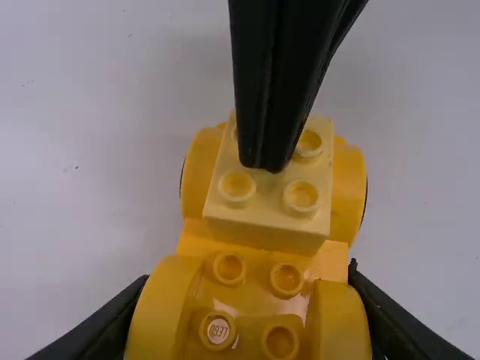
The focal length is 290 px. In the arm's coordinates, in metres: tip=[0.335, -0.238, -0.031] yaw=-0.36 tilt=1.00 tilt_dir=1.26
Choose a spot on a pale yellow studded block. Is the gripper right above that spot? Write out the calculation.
Pale yellow studded block: pixel (262, 214)
Where the gripper would land: (247, 289)
Error right in the picture ≈ 0.005 m
Error up in the picture ≈ 0.012 m
Picture right, in the arm's axes = (cos(yaw), sin(yaw)) = (cos(-0.36), sin(-0.36)) = (0.936, -0.352)
Picture up, in the arm's axes = (-sin(yaw), cos(yaw)) = (0.352, 0.936)
Move = error right * picture right + error up * picture up = 0.005 * (0.936, -0.352) + 0.012 * (0.352, 0.936) = (0.009, 0.009) m
Target = tip + move = (0.335, -0.238) + (0.009, 0.009) = (0.344, -0.229) m
Length of the move = sqrt(0.009^2 + 0.009^2) = 0.013 m
Lined up (within 0.02 m)? 0.013 < 0.02, so yes
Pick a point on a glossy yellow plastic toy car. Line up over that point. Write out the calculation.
Glossy yellow plastic toy car: pixel (249, 301)
Where the gripper would land: (247, 289)
Error right in the picture ≈ 0.001 m
Error up in the picture ≈ -0.006 m
Picture right, in the arm's axes = (cos(yaw), sin(yaw)) = (cos(-0.36), sin(-0.36)) = (0.936, -0.352)
Picture up, in the arm's axes = (-sin(yaw), cos(yaw)) = (0.352, 0.936)
Move = error right * picture right + error up * picture up = 0.001 * (0.936, -0.352) + (-0.006) * (0.352, 0.936) = (-0.001, -0.006) m
Target = tip + move = (0.335, -0.238) + (-0.001, -0.006) = (0.334, -0.244) m
Length of the move = sqrt((-0.001)^2 + (-0.006)^2) = 0.006 m
Already lined up (within 0.02 m)? 0.006 < 0.02, so yes
